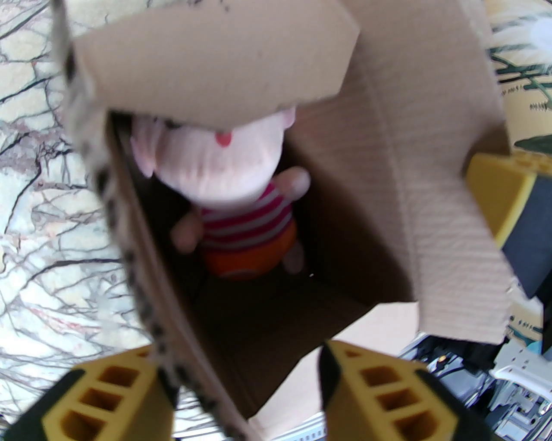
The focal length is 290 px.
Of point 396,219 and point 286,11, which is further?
point 396,219

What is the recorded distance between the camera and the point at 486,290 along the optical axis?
0.345 ft

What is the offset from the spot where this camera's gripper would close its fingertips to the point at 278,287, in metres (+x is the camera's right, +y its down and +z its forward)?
(0.028, 0.018, 0.143)

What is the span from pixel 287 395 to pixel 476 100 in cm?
16.7

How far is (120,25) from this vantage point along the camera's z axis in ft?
0.27

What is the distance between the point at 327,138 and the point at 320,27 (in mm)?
76

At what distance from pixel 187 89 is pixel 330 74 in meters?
0.06

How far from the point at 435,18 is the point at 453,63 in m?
0.02

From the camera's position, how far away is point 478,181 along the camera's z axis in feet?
0.30

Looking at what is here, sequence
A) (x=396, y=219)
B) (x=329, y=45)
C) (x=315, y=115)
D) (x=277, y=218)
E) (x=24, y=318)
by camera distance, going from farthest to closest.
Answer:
1. (x=24, y=318)
2. (x=277, y=218)
3. (x=315, y=115)
4. (x=396, y=219)
5. (x=329, y=45)

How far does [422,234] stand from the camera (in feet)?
0.45

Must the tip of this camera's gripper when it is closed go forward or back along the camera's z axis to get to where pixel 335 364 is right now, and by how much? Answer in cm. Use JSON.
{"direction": "back", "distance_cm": 2.1}

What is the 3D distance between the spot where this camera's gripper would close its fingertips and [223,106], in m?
0.08

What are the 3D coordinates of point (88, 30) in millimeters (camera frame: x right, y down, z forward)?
(-177, -198, 223)

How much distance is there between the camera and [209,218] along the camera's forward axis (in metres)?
0.19

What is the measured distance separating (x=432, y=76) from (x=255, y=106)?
0.08 metres

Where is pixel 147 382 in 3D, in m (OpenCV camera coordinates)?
(-0.027, 0.045, 0.061)

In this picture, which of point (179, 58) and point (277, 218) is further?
point (277, 218)

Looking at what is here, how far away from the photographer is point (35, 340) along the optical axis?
23.9cm

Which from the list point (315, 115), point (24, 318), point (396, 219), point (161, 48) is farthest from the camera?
point (24, 318)

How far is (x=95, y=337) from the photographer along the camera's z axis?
260 mm

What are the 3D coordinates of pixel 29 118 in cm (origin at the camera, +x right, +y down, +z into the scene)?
(-23.3, -9.9, 21.9)

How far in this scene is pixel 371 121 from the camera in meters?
0.14

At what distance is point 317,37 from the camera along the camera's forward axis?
4.24 inches

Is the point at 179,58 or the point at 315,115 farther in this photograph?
the point at 315,115

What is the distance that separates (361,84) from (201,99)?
0.281 ft

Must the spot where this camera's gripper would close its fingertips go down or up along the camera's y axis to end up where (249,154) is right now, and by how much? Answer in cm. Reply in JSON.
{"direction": "up", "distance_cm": 7.8}
